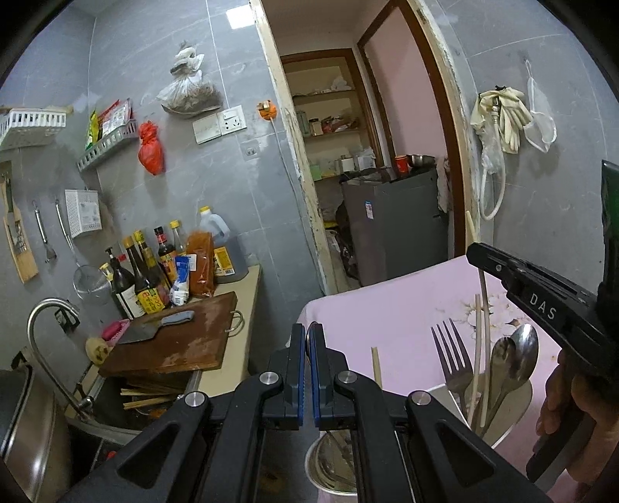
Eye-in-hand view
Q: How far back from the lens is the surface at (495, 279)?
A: 42.1 centimeters.
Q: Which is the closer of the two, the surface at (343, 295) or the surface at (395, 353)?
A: The surface at (395, 353).
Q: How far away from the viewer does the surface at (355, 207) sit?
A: 144.0 centimeters.
